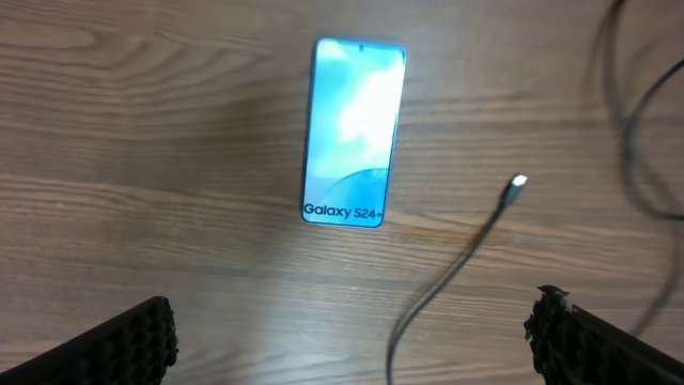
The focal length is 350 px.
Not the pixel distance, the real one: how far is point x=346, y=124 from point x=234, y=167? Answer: 10.5 cm.
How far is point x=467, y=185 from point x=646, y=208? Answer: 18.9 cm.
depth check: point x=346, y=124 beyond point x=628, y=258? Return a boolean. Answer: False
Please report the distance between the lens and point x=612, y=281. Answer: 36.3 cm.
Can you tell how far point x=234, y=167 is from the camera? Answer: 30.5 cm.
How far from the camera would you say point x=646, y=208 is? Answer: 34.4 cm.
